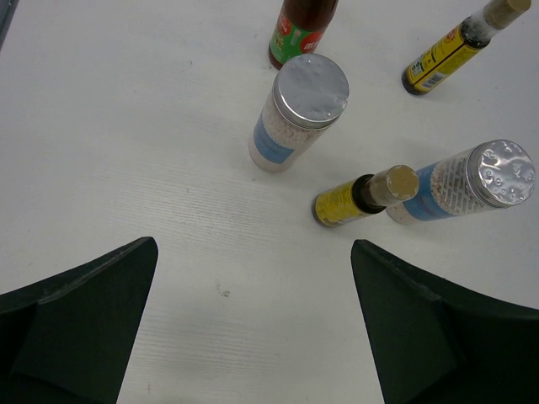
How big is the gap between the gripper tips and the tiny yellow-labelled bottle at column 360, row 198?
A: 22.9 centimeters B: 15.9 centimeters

B

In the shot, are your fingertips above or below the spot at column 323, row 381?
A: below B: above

B

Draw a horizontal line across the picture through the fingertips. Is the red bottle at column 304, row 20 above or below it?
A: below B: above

B

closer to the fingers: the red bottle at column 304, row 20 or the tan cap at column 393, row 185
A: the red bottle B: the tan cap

B

